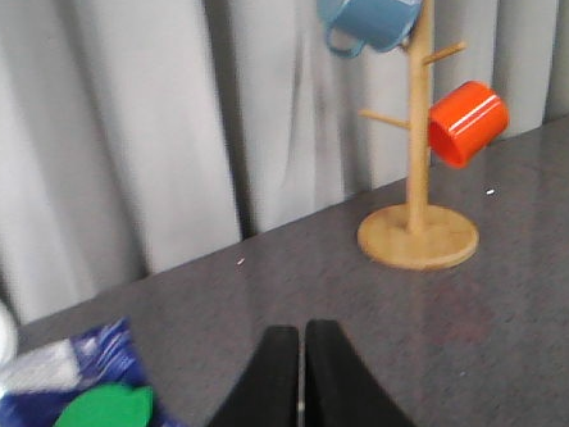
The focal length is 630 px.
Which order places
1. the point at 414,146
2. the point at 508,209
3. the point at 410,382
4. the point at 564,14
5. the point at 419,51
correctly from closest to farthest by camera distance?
the point at 410,382 → the point at 419,51 → the point at 414,146 → the point at 508,209 → the point at 564,14

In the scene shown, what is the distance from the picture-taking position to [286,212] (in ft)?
2.442

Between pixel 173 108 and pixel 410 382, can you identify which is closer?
pixel 410 382

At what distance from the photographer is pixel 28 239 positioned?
1.924 feet

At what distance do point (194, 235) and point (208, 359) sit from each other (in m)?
0.171

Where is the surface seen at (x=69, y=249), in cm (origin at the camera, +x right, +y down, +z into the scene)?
(-20.0, 3.3, 60.2)

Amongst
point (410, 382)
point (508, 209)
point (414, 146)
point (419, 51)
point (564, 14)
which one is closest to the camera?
point (410, 382)

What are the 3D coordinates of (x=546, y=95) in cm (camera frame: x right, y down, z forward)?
(39.1, -17.6, 92.0)

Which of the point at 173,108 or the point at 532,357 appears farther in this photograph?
the point at 173,108

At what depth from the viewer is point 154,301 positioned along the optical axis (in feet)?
2.094

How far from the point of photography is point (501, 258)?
63.4 centimetres

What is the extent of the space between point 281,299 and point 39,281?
0.752 ft

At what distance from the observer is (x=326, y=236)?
714 mm

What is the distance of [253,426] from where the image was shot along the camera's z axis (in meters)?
0.079

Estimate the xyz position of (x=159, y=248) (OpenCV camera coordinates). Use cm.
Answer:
(-13.3, 3.7, 68.0)

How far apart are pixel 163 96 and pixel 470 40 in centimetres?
42.1

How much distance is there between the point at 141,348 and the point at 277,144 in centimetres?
26.2

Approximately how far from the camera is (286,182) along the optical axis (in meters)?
0.726

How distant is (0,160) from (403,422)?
537 millimetres

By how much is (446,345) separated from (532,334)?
0.244ft

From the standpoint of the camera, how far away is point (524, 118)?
0.915 meters

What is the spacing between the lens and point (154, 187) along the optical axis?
2.127 ft

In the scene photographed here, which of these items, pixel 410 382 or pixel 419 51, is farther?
pixel 419 51
